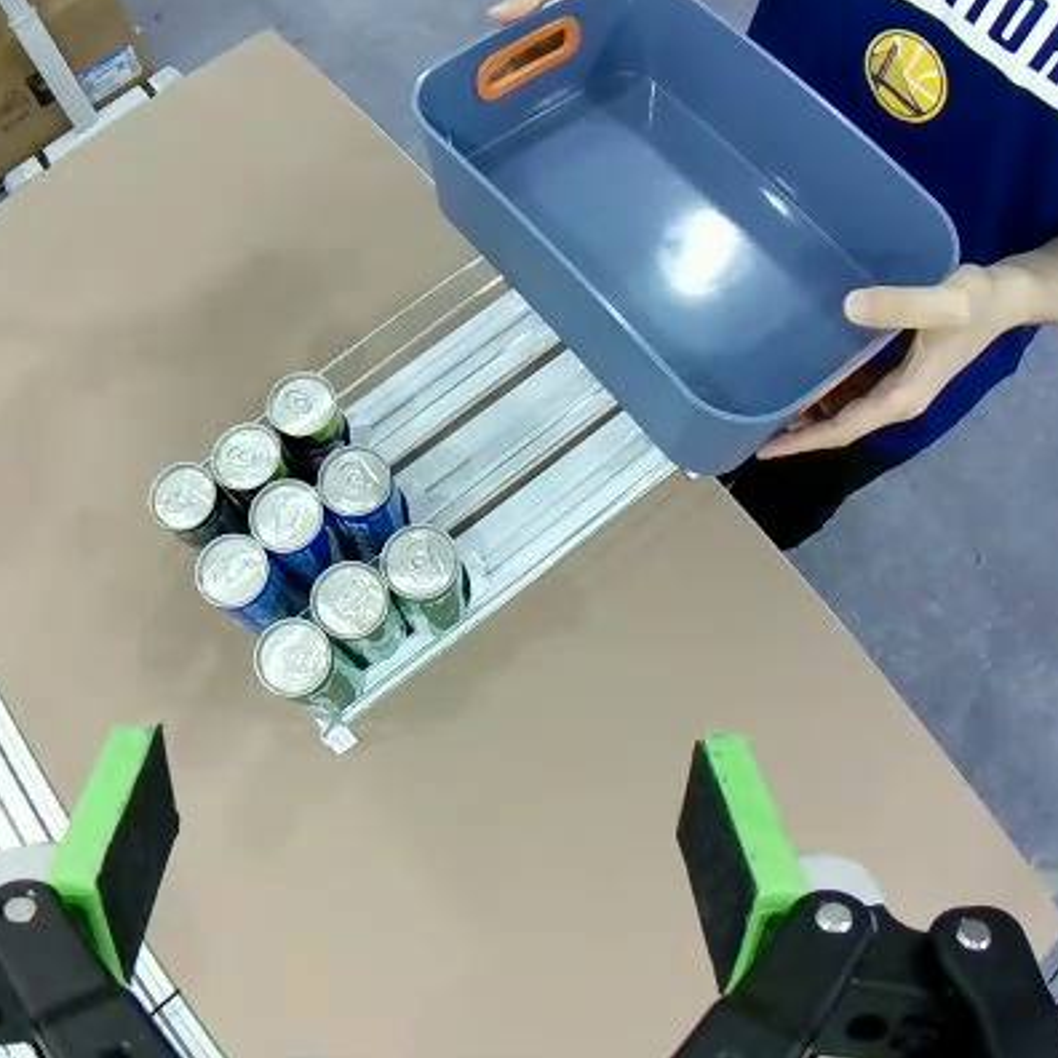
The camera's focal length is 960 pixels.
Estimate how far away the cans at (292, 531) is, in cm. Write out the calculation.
Real span ≈ 4.7 cm
Opposite edges: (267, 551), (322, 508)
Span in pixels = √((322 − 267)² + (551 − 508)²) = 70 px
Distance = focal length × real span / span in pixels = 960 × 4.7 / 70 = 64.5 cm
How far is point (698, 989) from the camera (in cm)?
64.0
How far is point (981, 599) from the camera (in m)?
1.570
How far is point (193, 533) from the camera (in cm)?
68.3
